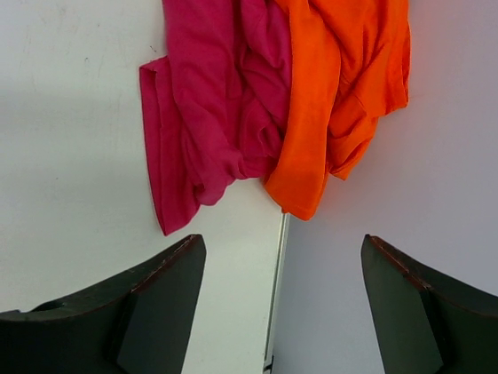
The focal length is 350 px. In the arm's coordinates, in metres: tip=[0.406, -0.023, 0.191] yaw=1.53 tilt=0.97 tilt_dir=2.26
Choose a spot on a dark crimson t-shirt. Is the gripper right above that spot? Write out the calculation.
Dark crimson t-shirt: at (218, 107)
Going straight down, the gripper lands at: (106, 178)
Gap right in the image ≈ 0.095 m
Gap up in the image ≈ 0.053 m
Image right, in the arm's axes = (cos(yaw), sin(yaw)) = (cos(1.53), sin(1.53)) = (0.041, 0.999)
Image up, in the arm's axes = (-sin(yaw), cos(yaw)) = (-0.999, 0.041)
Move = gap right * image right + gap up * image up = 0.095 * (0.041, 0.999) + 0.053 * (-0.999, 0.041) = (-0.049, 0.097) m
Target = tip + move = (0.406, -0.023) + (-0.049, 0.097) = (0.357, 0.074) m
Length of the move = sqrt((-0.049)^2 + 0.097^2) = 0.109 m
Lined up (within 0.02 m)? 0.109 >= 0.02, so no
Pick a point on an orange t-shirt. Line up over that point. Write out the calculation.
Orange t-shirt: at (342, 80)
Going straight down, the gripper lands at: (106, 178)
Gap right in the image ≈ 0.212 m
Gap up in the image ≈ 0.077 m
Image right, in the arm's axes = (cos(yaw), sin(yaw)) = (cos(1.53), sin(1.53)) = (0.041, 0.999)
Image up, in the arm's axes = (-sin(yaw), cos(yaw)) = (-0.999, 0.041)
Move = gap right * image right + gap up * image up = 0.212 * (0.041, 0.999) + 0.077 * (-0.999, 0.041) = (-0.068, 0.215) m
Target = tip + move = (0.406, -0.023) + (-0.068, 0.215) = (0.338, 0.192) m
Length of the move = sqrt((-0.068)^2 + 0.215^2) = 0.225 m
Already lined up (within 0.02 m)? 0.225 >= 0.02, so no
